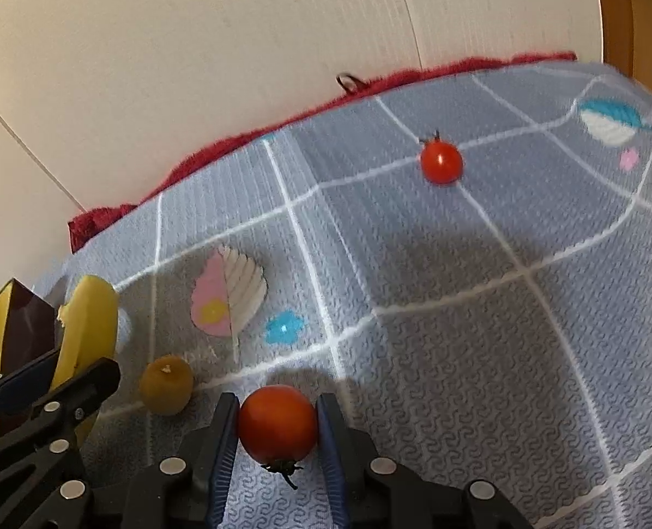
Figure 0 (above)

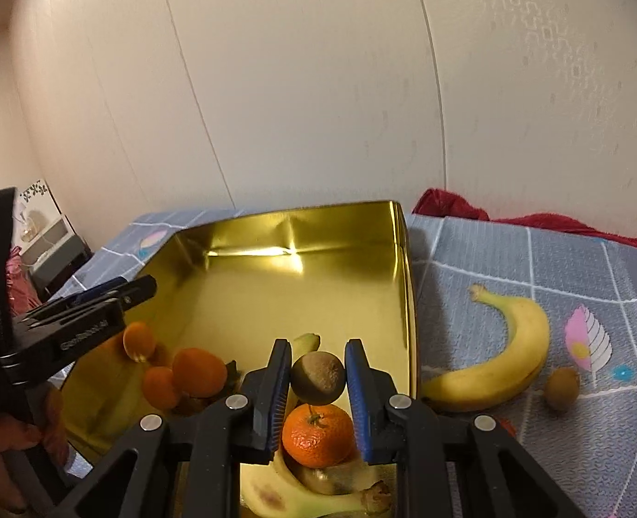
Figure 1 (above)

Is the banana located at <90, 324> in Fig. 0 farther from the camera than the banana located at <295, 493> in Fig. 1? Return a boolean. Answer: True
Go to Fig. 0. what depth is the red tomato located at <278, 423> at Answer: 0.097 m
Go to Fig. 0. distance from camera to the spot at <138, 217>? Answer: 0.267 m
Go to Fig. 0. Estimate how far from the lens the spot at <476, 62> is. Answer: 0.281 m
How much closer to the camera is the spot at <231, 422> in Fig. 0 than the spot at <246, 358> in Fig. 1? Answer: 0.122 m
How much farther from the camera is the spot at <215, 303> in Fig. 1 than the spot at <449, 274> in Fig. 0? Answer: 0.125 m
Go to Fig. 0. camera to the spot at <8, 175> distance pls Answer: 0.224 m
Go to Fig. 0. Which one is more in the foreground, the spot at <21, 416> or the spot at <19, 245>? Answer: The spot at <21, 416>
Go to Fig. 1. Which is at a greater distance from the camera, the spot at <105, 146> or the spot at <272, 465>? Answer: The spot at <105, 146>
